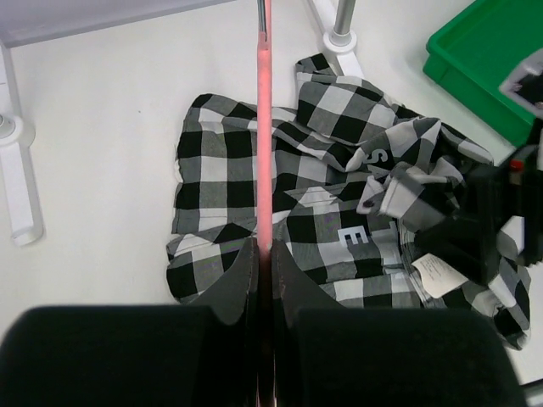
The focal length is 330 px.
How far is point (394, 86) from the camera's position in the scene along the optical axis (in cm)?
53.7

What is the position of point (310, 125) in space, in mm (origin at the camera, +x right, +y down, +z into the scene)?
(56, -120, 493)

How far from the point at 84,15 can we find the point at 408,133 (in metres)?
0.581

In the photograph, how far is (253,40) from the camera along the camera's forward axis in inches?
22.38

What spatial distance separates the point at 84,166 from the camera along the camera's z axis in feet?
1.632

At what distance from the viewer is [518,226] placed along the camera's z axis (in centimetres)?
24.1

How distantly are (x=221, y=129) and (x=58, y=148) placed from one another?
0.261 m

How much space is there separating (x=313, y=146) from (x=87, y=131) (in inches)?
13.92

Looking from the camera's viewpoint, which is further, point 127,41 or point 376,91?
point 127,41

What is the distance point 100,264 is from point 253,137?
27.8 centimetres

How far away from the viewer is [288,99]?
1.738 feet

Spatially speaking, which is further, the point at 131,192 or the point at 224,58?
the point at 224,58

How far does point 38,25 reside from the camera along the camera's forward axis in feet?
1.870

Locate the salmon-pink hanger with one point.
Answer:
(265, 127)

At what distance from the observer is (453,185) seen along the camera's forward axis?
36.1 centimetres

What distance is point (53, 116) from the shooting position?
526 millimetres

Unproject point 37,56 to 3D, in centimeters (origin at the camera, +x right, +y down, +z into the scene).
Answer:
(-40.5, -25.9, 56.4)
